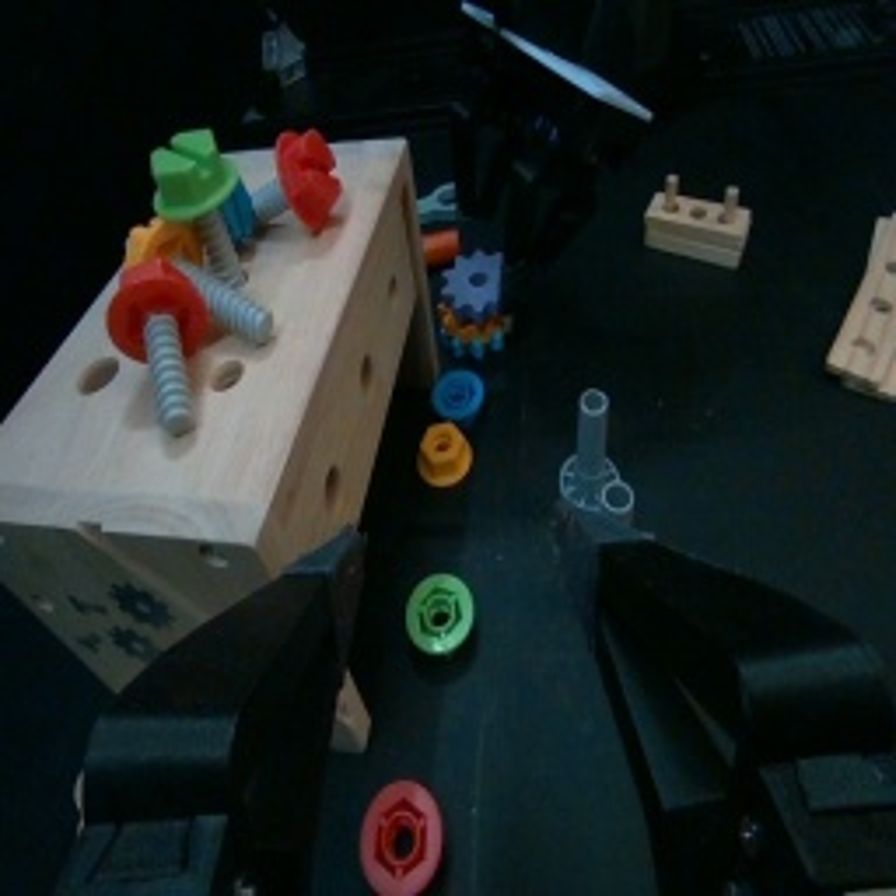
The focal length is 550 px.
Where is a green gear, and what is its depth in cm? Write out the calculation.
Position in the image: (439, 621)
Opposite edges: (407, 616), (474, 616)
Size in pixels = 474 - 407 = 67 px
Actual size ≈ 3.1 cm
Distance = focal length * actual size / size in pixels = 550 * 3.1 / 67 = 25.4 cm
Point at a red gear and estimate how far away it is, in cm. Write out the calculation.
Position in the image: (407, 838)
Opposite edges: (362, 838), (442, 838)
Size in pixels = 442 - 362 = 80 px
Actual size ≈ 3.1 cm
Distance = focal length * actual size / size in pixels = 550 * 3.1 / 80 = 21.3 cm
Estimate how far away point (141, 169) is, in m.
0.50
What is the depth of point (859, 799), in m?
0.06
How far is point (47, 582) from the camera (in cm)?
18.7
